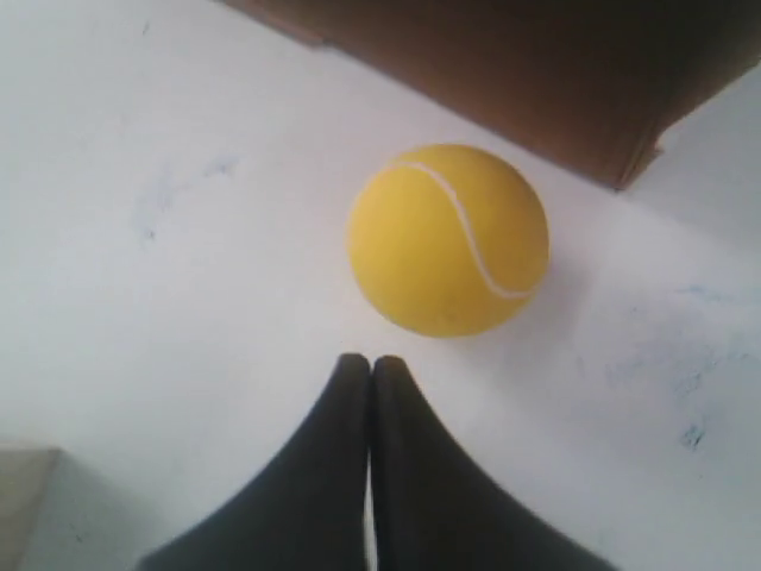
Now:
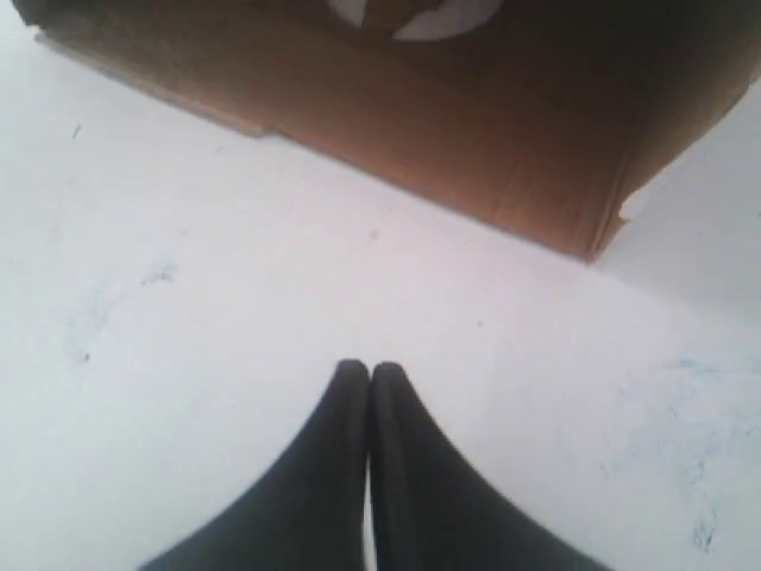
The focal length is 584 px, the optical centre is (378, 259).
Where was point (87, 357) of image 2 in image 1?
[151, 235]
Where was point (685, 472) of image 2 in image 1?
[683, 383]
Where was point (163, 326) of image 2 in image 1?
[221, 214]
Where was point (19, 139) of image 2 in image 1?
[89, 29]
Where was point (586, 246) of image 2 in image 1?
[618, 176]
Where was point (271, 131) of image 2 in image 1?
[329, 43]
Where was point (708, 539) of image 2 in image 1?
[696, 440]
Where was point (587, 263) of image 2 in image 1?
[617, 191]
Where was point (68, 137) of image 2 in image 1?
[135, 31]
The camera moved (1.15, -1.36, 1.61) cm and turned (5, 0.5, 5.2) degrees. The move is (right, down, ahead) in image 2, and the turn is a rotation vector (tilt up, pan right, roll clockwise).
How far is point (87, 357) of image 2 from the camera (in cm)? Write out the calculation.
Same point in image 1: (151, 235)
Lens distortion: small
Corrected for the turn = (151, 235) rotated by (-5, -0.5, -5.2) degrees = (146, 307)
Parallax in x = 146 - 87 = 59 px
Pixels from centre = 146 - 378 = -232 px
Depth = (focal length × move right - pixels from centre × move ahead) / parallax = (584 × 1.15 - (-232) × 1.61) / 59 = (671.6 - (-373.52)) / 59 = 1045.12 / 59 = 17.7 cm
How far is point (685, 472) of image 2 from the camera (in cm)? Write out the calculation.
Same point in image 1: (683, 383)
Lens distortion: small
Corrected for the turn = (683, 383) rotated by (-5, -0.5, -5.2) degrees = (695, 408)
Parallax in y = 408 - 472 = -64 px
Pixels from centre = 408 - 259 = 149 px
Depth = (focal length × move down - pixels from centre × move ahead) / parallax = (584 × (-1.36) - 149 × 1.61) / (-64) = (-794.24 - 239.89) / (-64) = -1034.13 / (-64) = 16.2 cm
